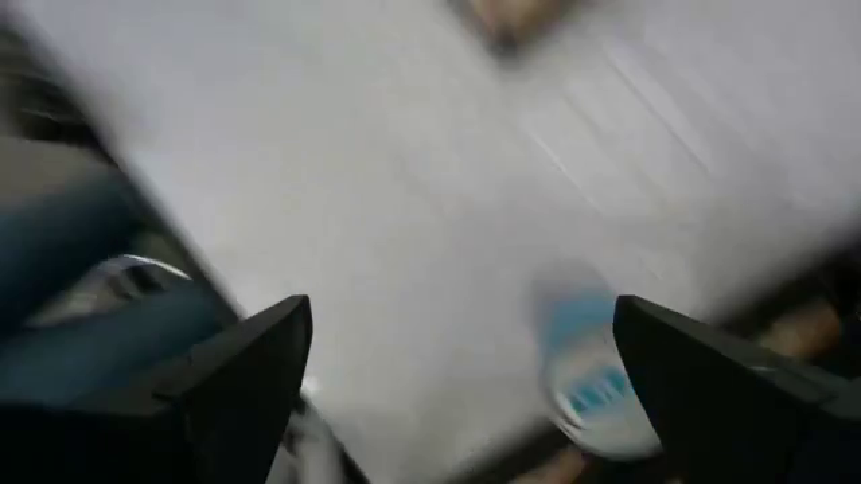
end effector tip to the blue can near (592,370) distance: 9cm
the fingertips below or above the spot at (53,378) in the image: above
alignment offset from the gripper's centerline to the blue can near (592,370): 5cm to the right, 5cm down
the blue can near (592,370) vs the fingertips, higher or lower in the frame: lower
